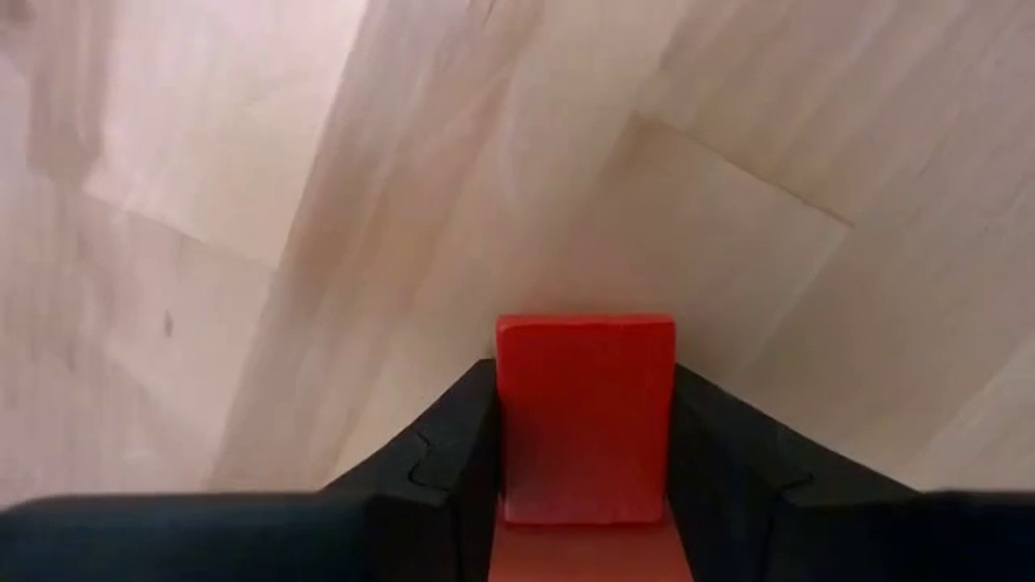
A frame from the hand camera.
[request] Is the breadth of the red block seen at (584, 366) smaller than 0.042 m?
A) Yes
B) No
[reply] A)
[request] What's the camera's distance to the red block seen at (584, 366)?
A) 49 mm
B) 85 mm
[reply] B)
